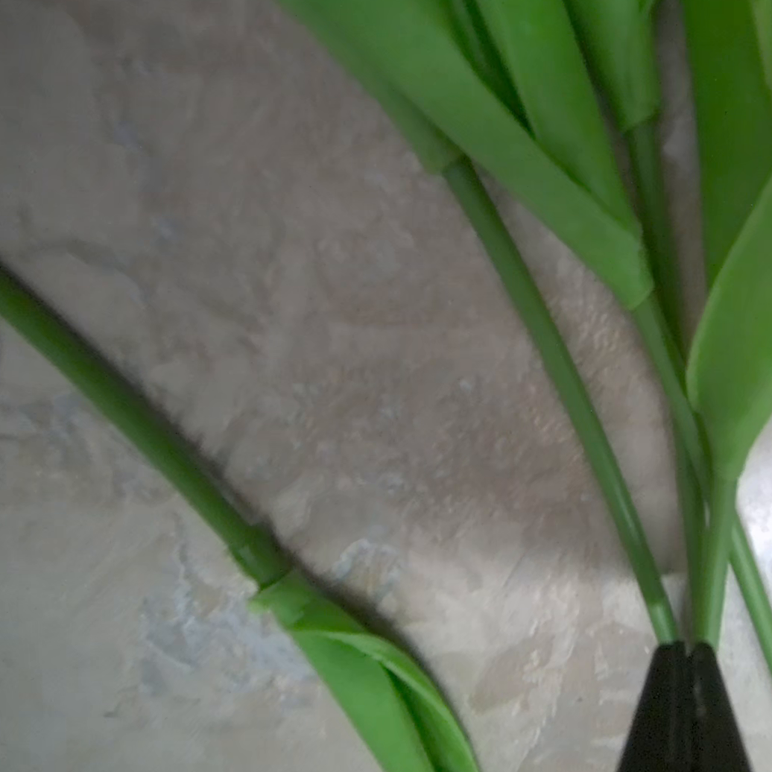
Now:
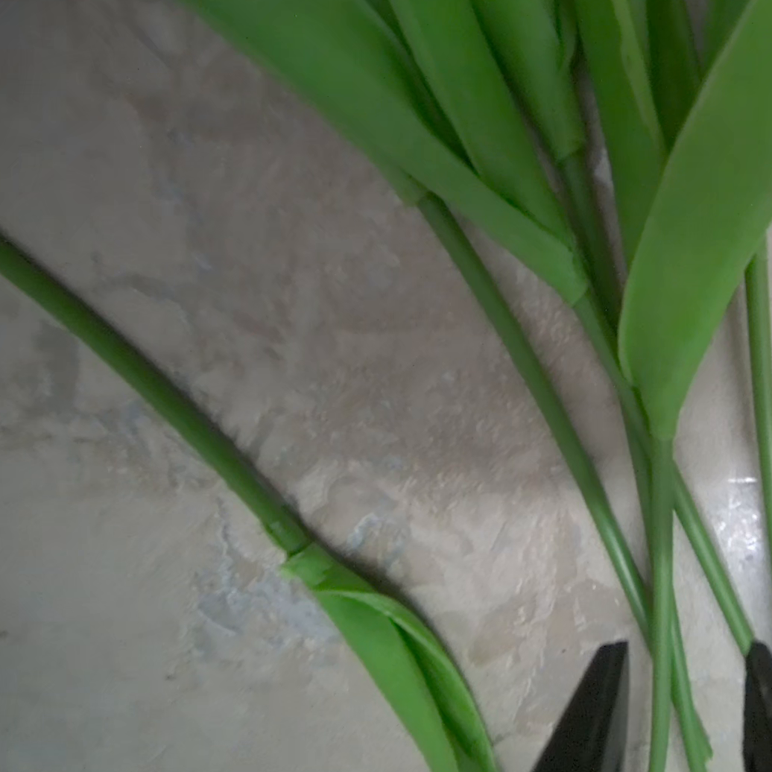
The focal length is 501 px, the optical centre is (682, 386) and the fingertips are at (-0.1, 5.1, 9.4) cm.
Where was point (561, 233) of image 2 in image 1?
[626, 220]
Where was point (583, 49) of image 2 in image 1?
out of view
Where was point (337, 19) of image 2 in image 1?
out of view
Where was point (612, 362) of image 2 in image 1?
[673, 381]
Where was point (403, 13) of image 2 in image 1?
out of view
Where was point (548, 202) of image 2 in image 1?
[613, 179]
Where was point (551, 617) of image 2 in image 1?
[568, 662]
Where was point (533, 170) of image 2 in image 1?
[598, 137]
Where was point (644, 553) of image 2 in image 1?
[684, 600]
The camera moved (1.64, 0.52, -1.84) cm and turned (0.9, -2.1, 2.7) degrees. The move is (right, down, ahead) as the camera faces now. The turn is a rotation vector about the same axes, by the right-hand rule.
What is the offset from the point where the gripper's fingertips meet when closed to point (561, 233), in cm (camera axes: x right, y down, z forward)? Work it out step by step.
In image 1: (626, 220)
Lens distortion: small
Corrected for the turn = (626, 220) rotated by (-0.9, 2.1, -2.7) degrees = (637, 232)
Shift in x = 637 - 561 = 76 px
Pixels from centre = 637 - 682 = -45 px
Depth = (focal length * move right - pixels from centre * move ahead) / shift = (501 * 1.64 - (-45) * (-1.84)) / 76 = (821.64 - 82.8) / 76 = 738.84 / 76 = 9.7 cm
Right of the camera: about -2.3 cm
Down from the camera: about -2.8 cm
From the fingertips = (right, down, depth) - fingertips = (-2.3, -2.8, 9.7) - (-0.1, 5.1, 9.4) = (-2.2, -7.9, 0.3) cm
If I closed now, would that point be between the fingertips? no
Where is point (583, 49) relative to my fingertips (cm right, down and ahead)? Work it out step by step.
In image 1: out of view, so can't triangulate
Estimated depth: about 8.8 cm
Right of the camera: about -1.7 cm
Down from the camera: about -5.5 cm
From the fingertips = (right, down, depth) - fingertips = (-1.7, -5.5, 8.8) - (-0.1, 5.1, 9.4) = (-1.6, -10.6, -0.6) cm
If I closed now, would that point be between the fingertips? no
